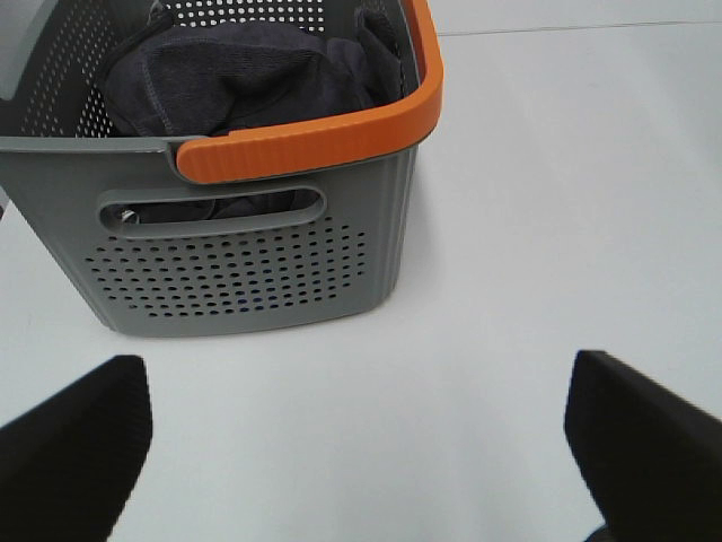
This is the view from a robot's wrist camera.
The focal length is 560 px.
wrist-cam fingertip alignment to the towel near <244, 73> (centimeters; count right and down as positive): (-8, -4)
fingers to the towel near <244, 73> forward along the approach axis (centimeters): 34
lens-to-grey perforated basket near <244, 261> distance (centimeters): 34
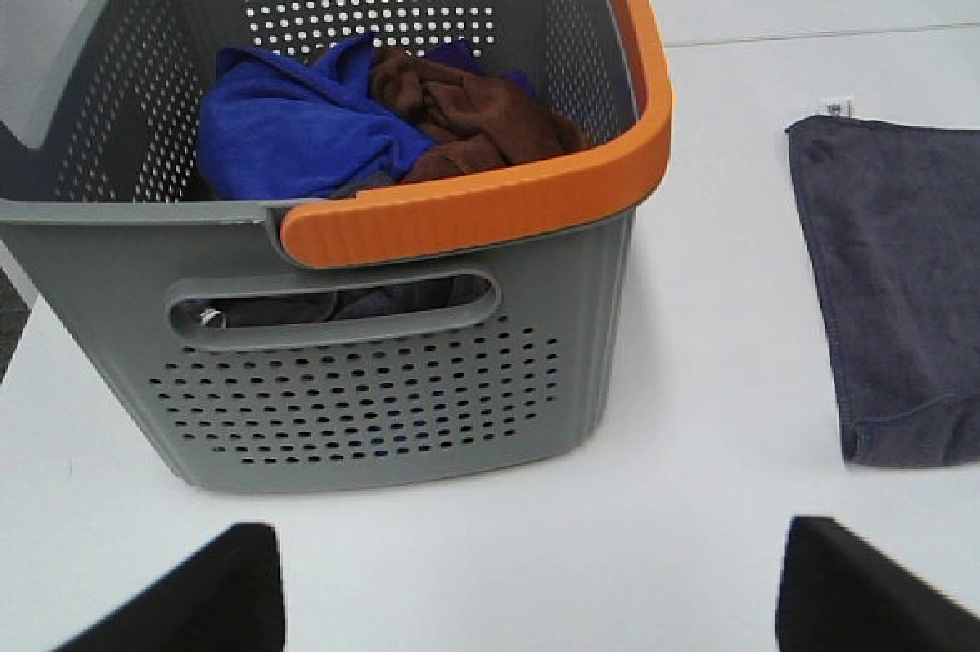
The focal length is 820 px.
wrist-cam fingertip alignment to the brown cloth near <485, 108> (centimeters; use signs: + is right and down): (-2, -4)
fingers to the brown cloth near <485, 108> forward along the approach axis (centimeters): 39
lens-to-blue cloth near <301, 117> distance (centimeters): 47
